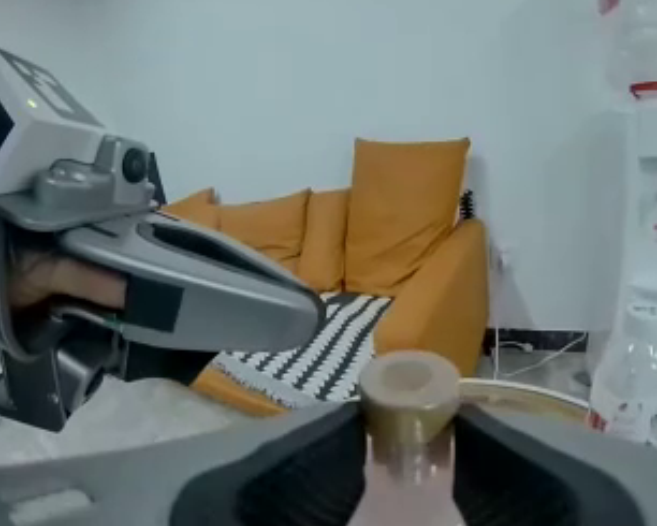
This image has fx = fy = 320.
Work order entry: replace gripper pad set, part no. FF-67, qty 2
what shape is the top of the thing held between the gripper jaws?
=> Round, like a short cylinder
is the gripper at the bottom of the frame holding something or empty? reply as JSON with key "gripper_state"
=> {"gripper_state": "holding"}
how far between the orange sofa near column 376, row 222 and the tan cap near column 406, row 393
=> 91.9cm.
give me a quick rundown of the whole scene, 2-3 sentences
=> A gripper in the foreground is holding something with a round tan top, and a second grey handheld device with a hand in it comes in from the left. Behind them is an orange-brown sofa with matching cushions and a black and white patterned cover, against a pale wall. Clear plastic bottles are partly visible at the right edge.
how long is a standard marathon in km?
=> A standard marathon is 42.195 km long.
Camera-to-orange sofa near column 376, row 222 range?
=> 99.1cm.
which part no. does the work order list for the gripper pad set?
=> The work order lists part no. FF-67.
